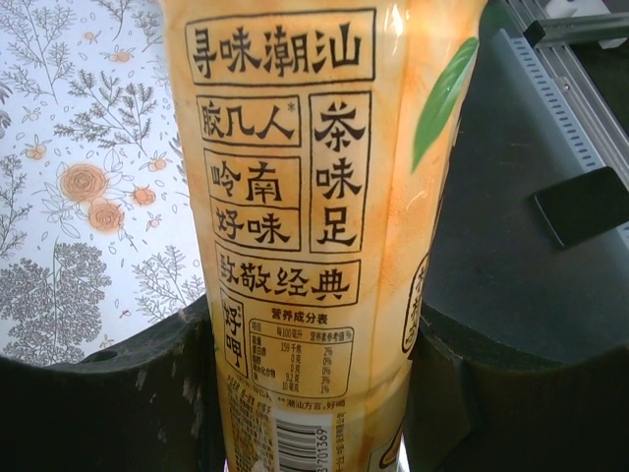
the point at (266,28) depth	2.1 inches
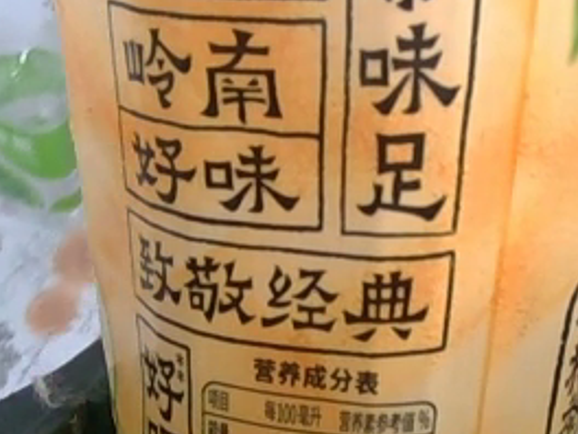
the point at (103,397) depth	3.9 inches
